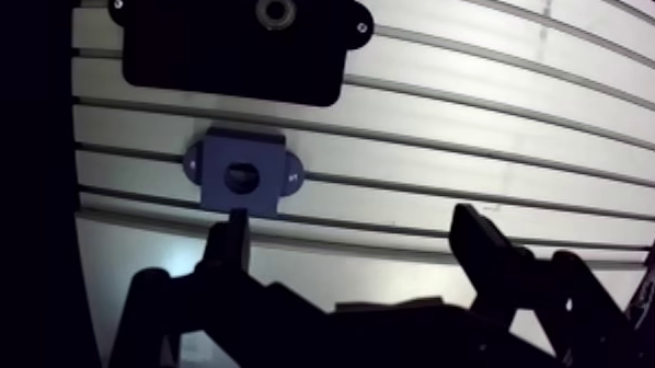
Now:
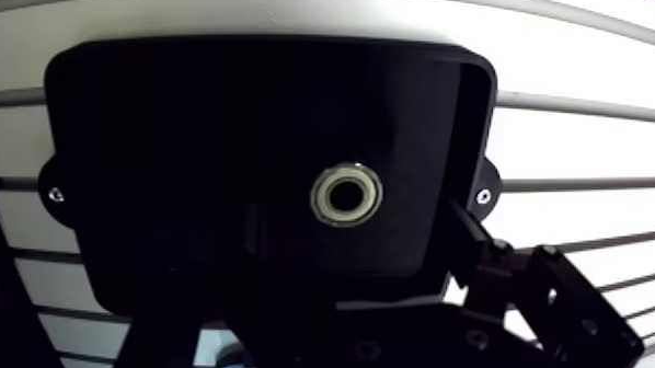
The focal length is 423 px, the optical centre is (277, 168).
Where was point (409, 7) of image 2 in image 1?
out of view
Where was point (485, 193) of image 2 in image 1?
[362, 25]
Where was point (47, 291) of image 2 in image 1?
[86, 82]
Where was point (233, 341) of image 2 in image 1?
[201, 129]
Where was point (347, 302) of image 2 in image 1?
[275, 89]
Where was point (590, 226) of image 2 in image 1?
[461, 81]
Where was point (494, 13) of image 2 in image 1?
out of view
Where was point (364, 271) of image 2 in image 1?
[286, 65]
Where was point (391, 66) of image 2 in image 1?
out of view
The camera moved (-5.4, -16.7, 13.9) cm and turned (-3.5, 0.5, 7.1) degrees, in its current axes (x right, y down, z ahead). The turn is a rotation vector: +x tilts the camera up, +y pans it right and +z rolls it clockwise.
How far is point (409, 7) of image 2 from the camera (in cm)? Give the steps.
Match in image 1: out of view, so can't triangulate
Estimated depth ≈ 16.8 cm
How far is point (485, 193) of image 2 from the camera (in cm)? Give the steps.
Match in image 1: (362, 25)
Lens distortion: too large to triangulate
Estimated depth ≈ 20.1 cm
